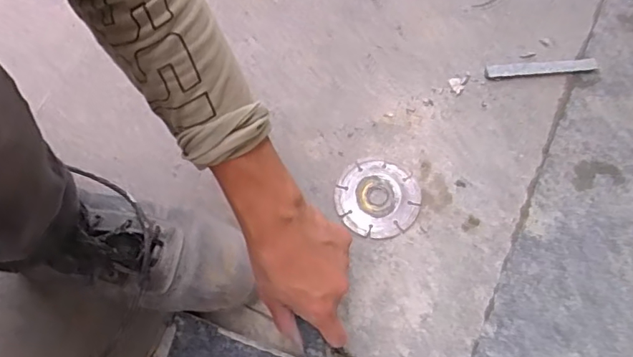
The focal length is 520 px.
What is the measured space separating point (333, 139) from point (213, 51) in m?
0.296

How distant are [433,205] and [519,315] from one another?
0.495ft

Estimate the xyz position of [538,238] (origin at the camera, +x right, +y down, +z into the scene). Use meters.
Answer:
(0.255, 0.069, 0.592)

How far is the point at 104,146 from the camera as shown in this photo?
2.104 feet

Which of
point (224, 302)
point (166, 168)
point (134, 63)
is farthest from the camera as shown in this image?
point (166, 168)

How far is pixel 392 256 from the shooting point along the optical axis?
1.929 feet

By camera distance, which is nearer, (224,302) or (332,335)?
(332,335)

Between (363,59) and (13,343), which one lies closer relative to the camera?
(13,343)

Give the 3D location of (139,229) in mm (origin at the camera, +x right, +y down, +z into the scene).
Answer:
(-177, 51, 517)

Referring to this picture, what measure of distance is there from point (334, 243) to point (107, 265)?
0.221m

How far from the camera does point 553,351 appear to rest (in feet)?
1.810

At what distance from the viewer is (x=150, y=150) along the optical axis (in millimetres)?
646

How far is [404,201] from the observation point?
60.9 cm

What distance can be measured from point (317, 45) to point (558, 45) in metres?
0.313

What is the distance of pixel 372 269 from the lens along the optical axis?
585 millimetres

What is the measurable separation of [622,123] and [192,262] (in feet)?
1.760

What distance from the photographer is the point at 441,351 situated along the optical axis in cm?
55.5

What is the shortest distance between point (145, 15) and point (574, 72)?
0.542 metres

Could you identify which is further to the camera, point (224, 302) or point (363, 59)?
point (363, 59)

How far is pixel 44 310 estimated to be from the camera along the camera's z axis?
1.902ft

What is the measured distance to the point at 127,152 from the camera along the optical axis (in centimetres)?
64.2

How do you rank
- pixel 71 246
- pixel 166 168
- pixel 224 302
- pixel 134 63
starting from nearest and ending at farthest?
1. pixel 134 63
2. pixel 71 246
3. pixel 224 302
4. pixel 166 168

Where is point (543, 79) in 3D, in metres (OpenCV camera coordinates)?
(0.288, -0.125, 0.653)
